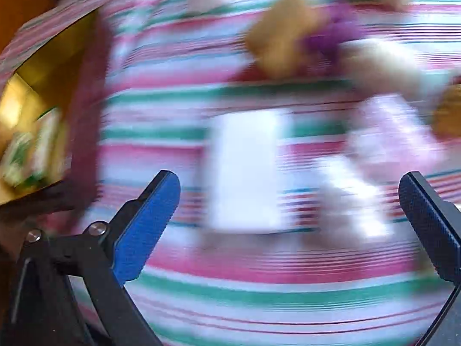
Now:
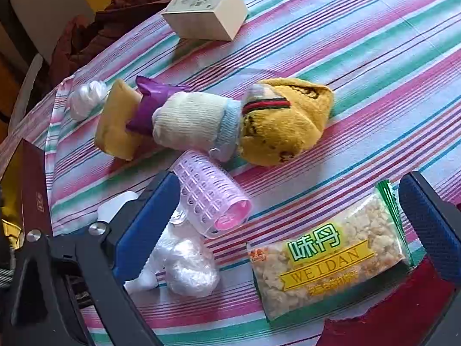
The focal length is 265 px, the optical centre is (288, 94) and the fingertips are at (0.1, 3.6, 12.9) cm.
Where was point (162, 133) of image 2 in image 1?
[362, 67]
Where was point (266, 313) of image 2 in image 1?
[416, 274]
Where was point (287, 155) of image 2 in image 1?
out of view
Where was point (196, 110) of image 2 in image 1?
[399, 61]
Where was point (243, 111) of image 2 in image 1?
[456, 80]
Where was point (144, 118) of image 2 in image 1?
[329, 43]
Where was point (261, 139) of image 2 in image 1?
out of view
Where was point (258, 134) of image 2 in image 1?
out of view
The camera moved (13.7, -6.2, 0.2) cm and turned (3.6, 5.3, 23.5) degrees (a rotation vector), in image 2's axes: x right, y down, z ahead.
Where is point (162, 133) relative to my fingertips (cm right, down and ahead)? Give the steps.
Same point in image 1: (362, 67)
Lens distortion: too large to triangulate
Depth ~ 19.9 cm
Right of the camera ~ -10.4 cm
Down from the camera ~ 3.2 cm
Offset = (right, down, depth) - fingertips = (-10.4, 3.2, 19.9) - (0.1, 3.6, 12.9) = (-10.5, -0.4, 7.0) cm
If I closed now, would that point be between the fingertips? no
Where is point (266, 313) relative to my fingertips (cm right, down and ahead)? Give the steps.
Same point in image 1: (416, 274)
Lens distortion: too large to triangulate
Depth ~ 13.1 cm
Right of the camera ~ -1.5 cm
Down from the camera ~ 14.6 cm
Offset = (right, down, depth) - fingertips = (-1.5, 14.6, 13.1) - (0.1, 3.6, 12.9) = (-1.6, 11.0, 0.2) cm
If I closed now, would that point be between the fingertips? no
